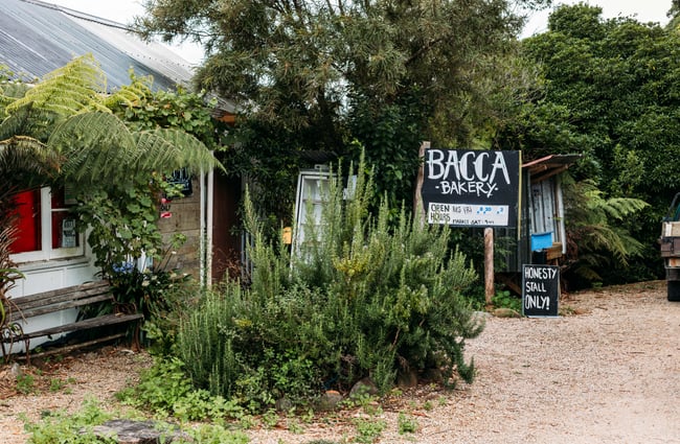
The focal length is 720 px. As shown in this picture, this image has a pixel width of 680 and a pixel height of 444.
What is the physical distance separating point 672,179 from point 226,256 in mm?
10533

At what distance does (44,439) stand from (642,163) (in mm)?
14397

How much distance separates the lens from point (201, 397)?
223 inches

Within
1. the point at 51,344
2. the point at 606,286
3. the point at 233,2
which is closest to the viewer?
the point at 51,344

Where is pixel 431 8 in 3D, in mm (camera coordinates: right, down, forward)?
(1269, -2959, 10023)

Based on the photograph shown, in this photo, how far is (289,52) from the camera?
32.3 feet

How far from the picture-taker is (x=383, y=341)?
6.09 m

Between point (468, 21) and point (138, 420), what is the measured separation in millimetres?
7811

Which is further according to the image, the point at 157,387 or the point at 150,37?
the point at 150,37

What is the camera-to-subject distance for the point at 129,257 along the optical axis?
8172 millimetres

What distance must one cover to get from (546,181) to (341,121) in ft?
14.5

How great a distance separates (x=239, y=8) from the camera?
9820 millimetres

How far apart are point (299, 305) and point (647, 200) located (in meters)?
12.4

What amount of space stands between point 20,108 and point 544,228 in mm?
9855

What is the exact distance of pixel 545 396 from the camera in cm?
632

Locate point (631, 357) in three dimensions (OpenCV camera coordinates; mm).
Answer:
(3203, 1495, 7949)

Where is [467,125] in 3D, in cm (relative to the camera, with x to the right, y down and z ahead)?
(219, -166, 1248)

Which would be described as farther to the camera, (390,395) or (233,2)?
(233,2)

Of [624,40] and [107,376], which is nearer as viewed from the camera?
[107,376]

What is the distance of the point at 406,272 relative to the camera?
6.28 metres

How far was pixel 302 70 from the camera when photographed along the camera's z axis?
379 inches

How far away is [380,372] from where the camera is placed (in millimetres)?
5961

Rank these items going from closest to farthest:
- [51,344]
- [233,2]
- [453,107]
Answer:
1. [51,344]
2. [233,2]
3. [453,107]
